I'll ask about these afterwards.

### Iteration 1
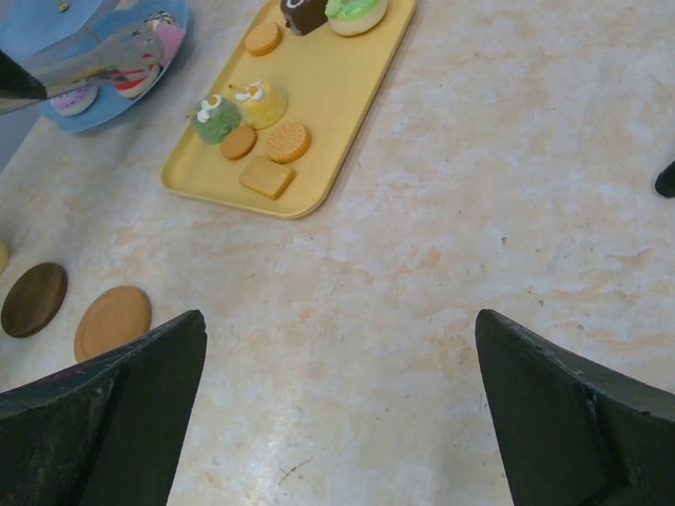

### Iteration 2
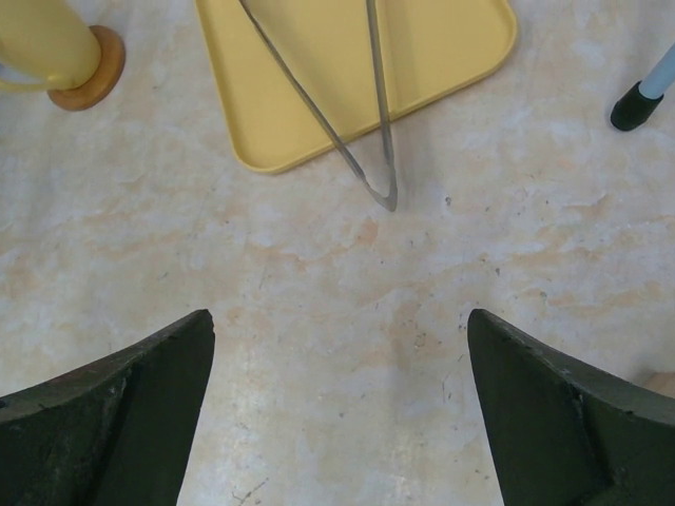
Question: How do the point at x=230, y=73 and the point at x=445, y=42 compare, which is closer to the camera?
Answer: I'd say the point at x=445, y=42.

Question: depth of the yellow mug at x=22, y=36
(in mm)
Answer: Approximately 367 mm.

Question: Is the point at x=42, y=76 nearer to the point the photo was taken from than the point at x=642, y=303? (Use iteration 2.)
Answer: no

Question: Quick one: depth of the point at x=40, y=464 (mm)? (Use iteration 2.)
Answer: About 65 mm.

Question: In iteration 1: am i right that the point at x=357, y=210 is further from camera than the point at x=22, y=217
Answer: no

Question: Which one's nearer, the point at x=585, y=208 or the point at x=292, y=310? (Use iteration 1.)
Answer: It's the point at x=585, y=208.

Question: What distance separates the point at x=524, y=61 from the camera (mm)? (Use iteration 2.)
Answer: It's roughly 306 mm from the lens.

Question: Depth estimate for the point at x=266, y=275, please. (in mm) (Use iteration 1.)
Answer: About 418 mm.

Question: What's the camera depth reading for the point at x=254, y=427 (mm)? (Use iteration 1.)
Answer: It's about 356 mm away.

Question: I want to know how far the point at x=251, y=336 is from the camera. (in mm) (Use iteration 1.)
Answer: Depth: 394 mm.

